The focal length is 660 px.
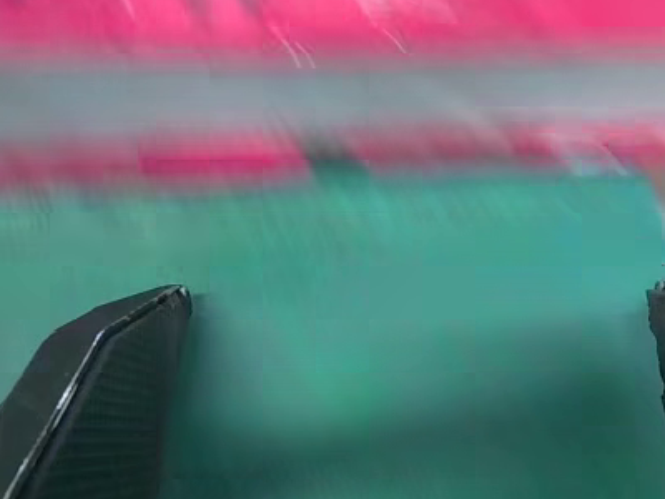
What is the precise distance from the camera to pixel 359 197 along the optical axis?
0.113 meters

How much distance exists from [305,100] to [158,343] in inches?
2.04

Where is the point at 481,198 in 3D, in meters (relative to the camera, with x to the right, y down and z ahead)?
(0.026, -0.009, 0.114)

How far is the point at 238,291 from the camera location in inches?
4.07

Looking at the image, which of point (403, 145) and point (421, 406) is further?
point (403, 145)

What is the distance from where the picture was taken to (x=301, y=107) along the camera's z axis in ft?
0.375

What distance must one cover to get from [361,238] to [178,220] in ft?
0.100

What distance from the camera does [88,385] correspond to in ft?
0.221

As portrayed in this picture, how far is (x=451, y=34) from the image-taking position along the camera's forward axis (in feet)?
0.364

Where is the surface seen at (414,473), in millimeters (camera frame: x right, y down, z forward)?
(11, 30, 89)

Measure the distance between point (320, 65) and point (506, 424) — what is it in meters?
0.065

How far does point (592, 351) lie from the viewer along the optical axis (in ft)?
0.325

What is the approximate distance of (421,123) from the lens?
0.120m

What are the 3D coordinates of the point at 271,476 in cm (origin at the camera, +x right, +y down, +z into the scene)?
(-0.8, 3.1, 8.9)

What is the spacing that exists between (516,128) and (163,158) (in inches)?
2.54

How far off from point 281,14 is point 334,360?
0.058 meters

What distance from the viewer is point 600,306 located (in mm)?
104

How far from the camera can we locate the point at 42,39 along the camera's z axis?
4.10 inches
